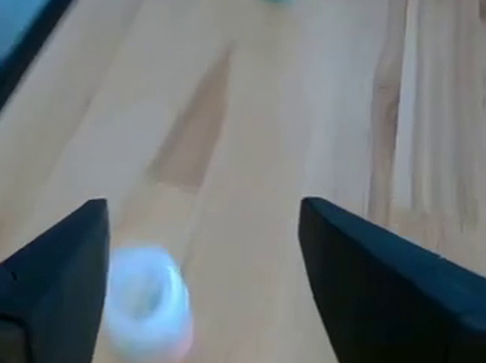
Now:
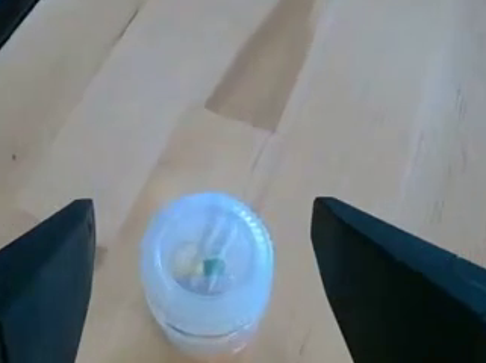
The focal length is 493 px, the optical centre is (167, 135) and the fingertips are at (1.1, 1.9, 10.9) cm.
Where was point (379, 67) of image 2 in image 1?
[276, 132]
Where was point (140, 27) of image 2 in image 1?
[93, 117]
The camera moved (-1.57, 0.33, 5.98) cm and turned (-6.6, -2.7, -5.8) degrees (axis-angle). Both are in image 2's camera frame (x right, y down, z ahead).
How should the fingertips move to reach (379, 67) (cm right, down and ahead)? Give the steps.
Match in image 1: (276, 132)
Lens distortion: small
Corrected for the turn = (276, 132) rotated by (6.6, 2.7, 5.8) degrees = (304, 87)
Parallax in x = 304 - 379 = -75 px
Pixels from centre = 304 - 167 = 137 px
Depth = (focal length × move right - pixels from centre × move ahead) / parallax = (493 × (-1.57) - 137 × 5.98) / (-75) = (-774.01 - 819.26) / (-75) = -1593.27 / (-75) = 21.2 cm
Right of the camera = (x - centre x) × depth / focal length = (379 - 167) × 21.2 / 493 = 9.1 cm
Down from the camera = (y - centre y) × depth / focal length = (67 - 135) × 21.2 / 493 = -2.9 cm
Offset = (right, down, depth) - fingertips = (9.1, -2.9, 21.2) - (1.1, 1.9, 10.9) = (8.0, -4.8, 10.3) cm
Between the fingers? no
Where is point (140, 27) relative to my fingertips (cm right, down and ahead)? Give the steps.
Match in image 1: (93, 117)
Lens distortion: small
Corrected for the turn = (93, 117) rotated by (6.6, 2.7, 5.8) degrees = (121, 54)
Parallax in y = 54 - 27 = 27 px
Pixels from centre = 54 - 135 = -81 px
Depth = (focal length × move down - pixels from centre × move ahead) / parallax = (493 × 0.33 - (-81) × 5.98) / 27 = (162.69 - (-484.38)) / 27 = 647.07 / 27 = 24.0 cm
Right of the camera = (x - centre x) × depth / focal length = (140 - 167) × 24.0 / 493 = -1.3 cm
Down from the camera = (y - centre y) × depth / focal length = (27 - 135) × 24.0 / 493 = -5.3 cm
Offset = (right, down, depth) - fingertips = (-1.3, -5.3, 24.0) - (1.1, 1.9, 10.9) = (-2.4, -7.2, 13.1) cm
Between the fingers? no
